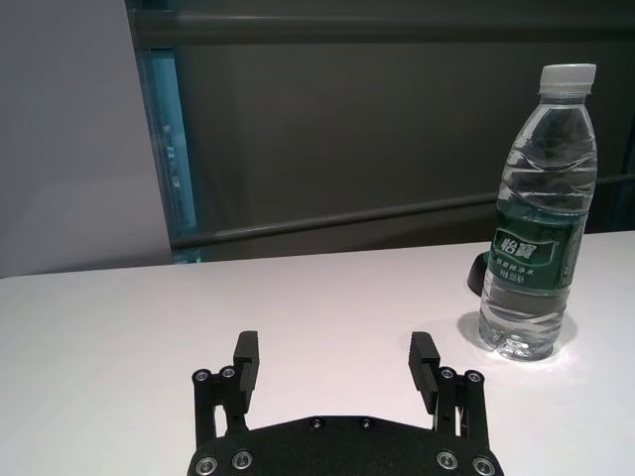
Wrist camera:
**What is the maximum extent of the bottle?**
The maximum extent of the bottle is roughly 232 mm.

